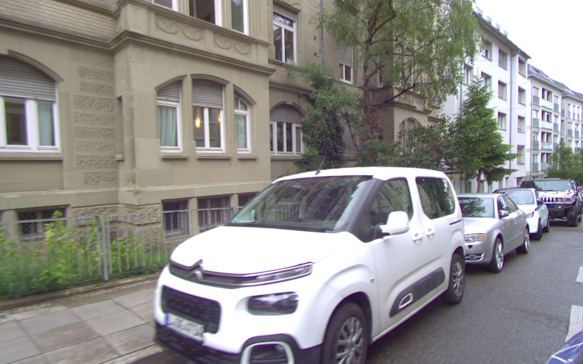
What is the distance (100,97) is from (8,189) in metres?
2.68

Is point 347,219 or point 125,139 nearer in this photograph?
point 347,219

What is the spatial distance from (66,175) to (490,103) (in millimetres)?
32730

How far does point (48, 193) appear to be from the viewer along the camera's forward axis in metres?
7.26

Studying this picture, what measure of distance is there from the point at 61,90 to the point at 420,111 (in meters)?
16.7

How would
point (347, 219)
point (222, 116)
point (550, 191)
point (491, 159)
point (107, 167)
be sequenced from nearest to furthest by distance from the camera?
point (347, 219) → point (107, 167) → point (222, 116) → point (550, 191) → point (491, 159)

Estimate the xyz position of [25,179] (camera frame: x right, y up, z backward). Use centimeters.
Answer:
(-552, 4, -710)

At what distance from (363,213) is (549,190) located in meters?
15.6

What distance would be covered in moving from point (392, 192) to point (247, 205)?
158 cm

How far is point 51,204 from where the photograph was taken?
288 inches

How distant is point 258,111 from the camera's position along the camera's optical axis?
10.4m

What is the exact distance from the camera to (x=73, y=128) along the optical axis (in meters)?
7.62

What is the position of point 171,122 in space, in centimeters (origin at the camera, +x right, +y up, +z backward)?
(-302, 144, -868)

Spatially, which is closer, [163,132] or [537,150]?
[163,132]

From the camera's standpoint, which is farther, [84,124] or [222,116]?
[222,116]

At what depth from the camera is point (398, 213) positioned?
3.11 m

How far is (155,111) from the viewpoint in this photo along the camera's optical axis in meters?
8.01

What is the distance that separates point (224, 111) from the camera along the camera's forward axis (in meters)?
9.73

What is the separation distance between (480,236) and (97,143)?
8256 millimetres

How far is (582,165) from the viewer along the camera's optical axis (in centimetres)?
4167

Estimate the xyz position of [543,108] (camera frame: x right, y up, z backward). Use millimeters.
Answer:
(33324, 9363, -46975)

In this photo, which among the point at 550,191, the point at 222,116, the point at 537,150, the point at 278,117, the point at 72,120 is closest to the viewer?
the point at 72,120

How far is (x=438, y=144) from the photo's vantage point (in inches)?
543
